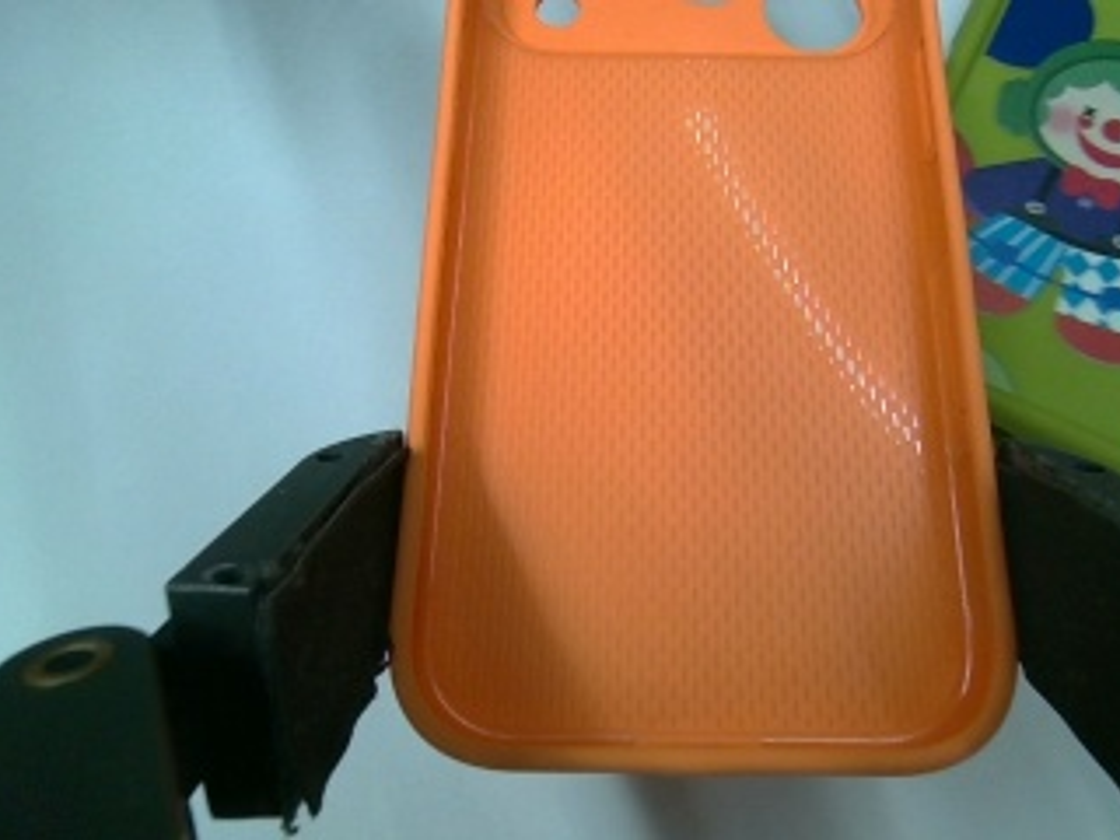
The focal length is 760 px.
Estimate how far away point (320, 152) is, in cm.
17.8
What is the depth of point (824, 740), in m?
0.08
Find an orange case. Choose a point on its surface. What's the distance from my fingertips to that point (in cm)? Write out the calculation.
Where the fingertips would meet: pixel (680, 464), depth ≈ 11.2 cm
Orange case: pixel (705, 579), depth ≈ 8.7 cm
Forward = object depth - fingertip depth = 8.7 - 11.2 = -2.5 cm
Right of the fingertips ≈ 0.1 cm
Down from the fingertips ≈ 1.2 cm
Distance = √(forward² + right² + down²) = √((-2.5)² + 0.1² + 1.2²) = 2.8 cm
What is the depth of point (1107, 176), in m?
0.16
